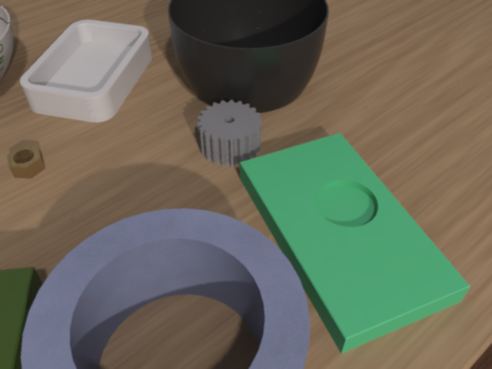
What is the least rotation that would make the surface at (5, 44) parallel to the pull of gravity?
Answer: 8°
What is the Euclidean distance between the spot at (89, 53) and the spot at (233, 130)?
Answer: 7 in
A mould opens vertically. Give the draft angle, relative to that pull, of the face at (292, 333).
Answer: 90°
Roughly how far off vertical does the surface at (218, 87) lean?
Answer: 10°
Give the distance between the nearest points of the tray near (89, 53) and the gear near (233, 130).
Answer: 3 in
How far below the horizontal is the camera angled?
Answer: 47°
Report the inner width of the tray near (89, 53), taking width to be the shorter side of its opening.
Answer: 2 in
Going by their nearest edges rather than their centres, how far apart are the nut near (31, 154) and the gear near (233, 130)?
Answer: 4 in
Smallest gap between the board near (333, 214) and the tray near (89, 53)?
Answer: 4 in
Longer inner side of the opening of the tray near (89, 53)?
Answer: 3 in
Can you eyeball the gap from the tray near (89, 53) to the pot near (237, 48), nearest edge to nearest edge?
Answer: 1 in
